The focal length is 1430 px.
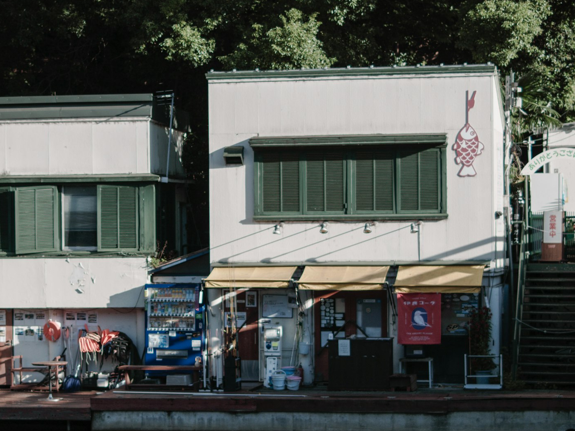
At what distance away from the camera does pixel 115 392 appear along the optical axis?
26.8 meters

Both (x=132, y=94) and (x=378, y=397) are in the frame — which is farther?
(x=132, y=94)

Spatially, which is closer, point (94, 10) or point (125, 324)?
point (125, 324)

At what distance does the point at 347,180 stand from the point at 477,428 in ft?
19.1

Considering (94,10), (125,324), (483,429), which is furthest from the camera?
(94,10)

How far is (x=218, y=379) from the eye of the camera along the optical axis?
91.4 feet

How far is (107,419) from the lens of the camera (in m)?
25.8

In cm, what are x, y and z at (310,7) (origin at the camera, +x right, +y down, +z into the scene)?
(48, -459, 3199)

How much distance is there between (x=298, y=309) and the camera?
28.0m

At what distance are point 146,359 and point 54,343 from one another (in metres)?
2.52

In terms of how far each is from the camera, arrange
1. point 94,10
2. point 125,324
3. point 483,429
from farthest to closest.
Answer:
point 94,10
point 125,324
point 483,429

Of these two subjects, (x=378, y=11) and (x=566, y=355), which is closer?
(x=566, y=355)

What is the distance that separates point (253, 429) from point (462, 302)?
492 cm

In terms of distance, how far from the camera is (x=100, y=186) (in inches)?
1154

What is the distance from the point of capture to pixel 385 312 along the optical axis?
2779cm

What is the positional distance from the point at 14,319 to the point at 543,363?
10.8 metres

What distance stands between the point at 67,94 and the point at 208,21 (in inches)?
207

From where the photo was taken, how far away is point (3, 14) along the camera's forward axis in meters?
36.1

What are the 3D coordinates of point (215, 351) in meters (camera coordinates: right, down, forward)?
(-1.42, 2.68, 28.07)

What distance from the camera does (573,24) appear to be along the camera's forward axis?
107ft

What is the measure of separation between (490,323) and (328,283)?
3.19 meters

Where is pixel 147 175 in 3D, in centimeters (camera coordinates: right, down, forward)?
(-287, -82, 2921)

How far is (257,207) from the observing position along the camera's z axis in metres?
28.1
